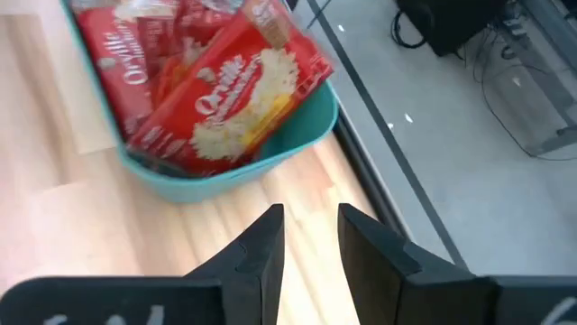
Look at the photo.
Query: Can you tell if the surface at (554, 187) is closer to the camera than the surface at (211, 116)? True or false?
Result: false
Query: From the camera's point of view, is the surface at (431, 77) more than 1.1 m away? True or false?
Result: true
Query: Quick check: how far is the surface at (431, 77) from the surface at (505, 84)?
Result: 0.78 m
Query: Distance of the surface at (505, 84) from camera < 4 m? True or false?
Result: true
